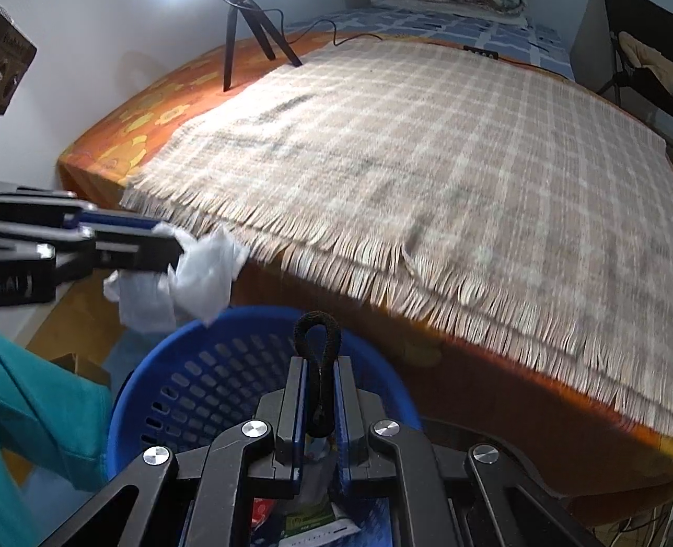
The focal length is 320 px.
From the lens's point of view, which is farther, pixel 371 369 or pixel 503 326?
pixel 371 369

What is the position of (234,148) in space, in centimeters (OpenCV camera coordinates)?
(-10.9, -13.6, 31.7)

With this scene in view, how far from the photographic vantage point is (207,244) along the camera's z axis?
123 mm

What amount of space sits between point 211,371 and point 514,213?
311 millimetres

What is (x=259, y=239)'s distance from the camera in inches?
9.18

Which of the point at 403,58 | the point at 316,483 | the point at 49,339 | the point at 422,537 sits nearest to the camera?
the point at 422,537

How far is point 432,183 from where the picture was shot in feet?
0.81

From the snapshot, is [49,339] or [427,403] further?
[49,339]

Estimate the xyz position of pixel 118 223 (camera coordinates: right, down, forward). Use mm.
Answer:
(-107, -26, 131)

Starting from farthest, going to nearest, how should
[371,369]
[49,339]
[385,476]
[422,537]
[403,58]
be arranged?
[49,339]
[403,58]
[371,369]
[385,476]
[422,537]

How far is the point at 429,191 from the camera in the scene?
24.4 cm

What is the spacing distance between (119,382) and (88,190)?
1.316ft

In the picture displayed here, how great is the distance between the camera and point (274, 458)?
0.233 feet

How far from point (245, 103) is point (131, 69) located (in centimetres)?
59.3

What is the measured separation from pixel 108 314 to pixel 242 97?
56.0 cm

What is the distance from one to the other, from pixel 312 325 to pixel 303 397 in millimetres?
47

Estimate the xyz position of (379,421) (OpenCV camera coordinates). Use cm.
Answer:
(1.2, 4.1, 8.2)

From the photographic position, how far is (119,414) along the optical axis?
8.25 inches

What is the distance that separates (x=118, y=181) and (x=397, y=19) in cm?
105.6

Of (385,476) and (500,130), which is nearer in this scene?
(385,476)

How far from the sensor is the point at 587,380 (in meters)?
0.15

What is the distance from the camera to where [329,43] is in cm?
54.2

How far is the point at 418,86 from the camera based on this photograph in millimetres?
364
